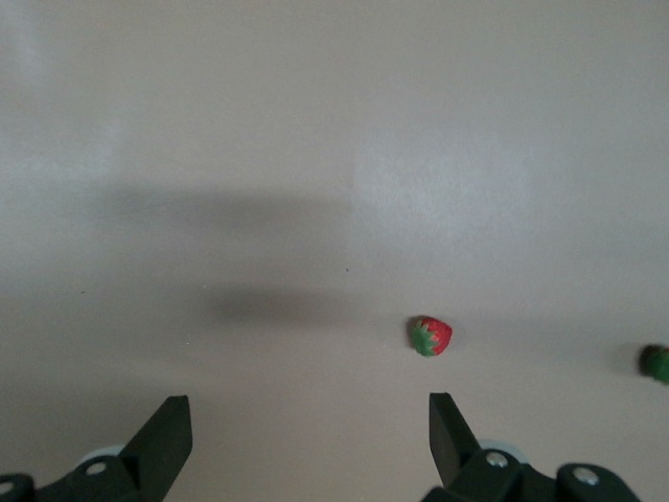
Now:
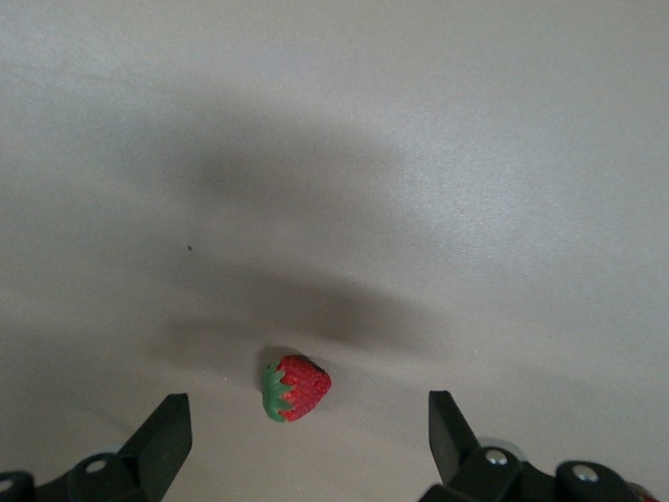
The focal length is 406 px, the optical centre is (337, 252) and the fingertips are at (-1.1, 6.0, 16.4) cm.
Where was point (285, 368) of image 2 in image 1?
[427, 323]
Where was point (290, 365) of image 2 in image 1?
[429, 321]
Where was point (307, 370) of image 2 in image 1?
[439, 321]
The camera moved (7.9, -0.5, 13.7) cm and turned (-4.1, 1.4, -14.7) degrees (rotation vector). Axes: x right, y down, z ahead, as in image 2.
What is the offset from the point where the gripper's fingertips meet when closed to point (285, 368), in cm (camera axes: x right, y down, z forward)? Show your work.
Match in image 1: (427, 323)
Lens distortion: small
Corrected for the turn = (427, 323) rotated by (4.1, -1.4, 14.7) degrees = (399, 312)
Disparity in x = 399 - 285 = 114 px
Pixels from centre = 399 - 337 = 62 px
Depth = (focal length × move right - pixels from centre × move ahead) / disparity = (406 × 7.9 - 62 × 13.7) / 114 = (3207.4 - 849.4) / 114 = 2358 / 114 = 20.7 cm
Right of the camera = (x - centre x) × depth / focal length = (285 - 337) × 20.7 / 406 = -2.7 cm
Down from the camera = (y - centre y) × depth / focal length = (368 - 252) × 20.7 / 406 = 5.9 cm
Offset = (right, down, depth) - fingertips = (-2.7, 5.9, 20.7) - (-1.1, 6.0, 16.4) = (-1.6, -0.1, 4.3) cm
Between the fingers? no
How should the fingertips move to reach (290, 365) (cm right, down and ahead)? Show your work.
Match in image 1: (429, 321)
Lens distortion: small
Corrected for the turn = (429, 321) rotated by (4.1, -1.4, 14.7) degrees = (401, 311)
Disparity in x = 401 - 290 = 111 px
Pixels from centre = 401 - 337 = 64 px
Depth = (focal length × move right - pixels from centre × move ahead) / disparity = (406 × 7.9 - 64 × 13.7) / 111 = (3207.4 - 876.8) / 111 = 2330.6 / 111 = 21.0 cm
Right of the camera = (x - centre x) × depth / focal length = (290 - 337) × 21.0 / 406 = -2.4 cm
Down from the camera = (y - centre y) × depth / focal length = (365 - 252) × 21.0 / 406 = 5.8 cm
Offset = (right, down, depth) - fingertips = (-2.4, 5.8, 21.0) - (-1.1, 6.0, 16.4) = (-1.3, -0.2, 4.6) cm
Between the fingers? no
